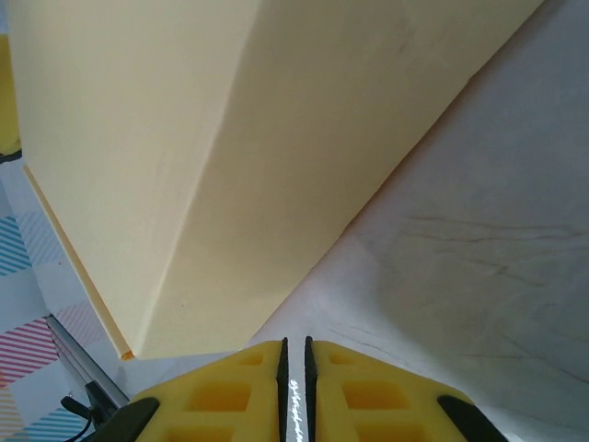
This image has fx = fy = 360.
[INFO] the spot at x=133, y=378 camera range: 30.4 cm.
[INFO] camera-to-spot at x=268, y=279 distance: 10.4 cm.
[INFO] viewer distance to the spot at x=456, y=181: 7.5 cm.
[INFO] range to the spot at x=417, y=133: 7.4 cm.
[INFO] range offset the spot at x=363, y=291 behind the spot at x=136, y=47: 3.4 cm.
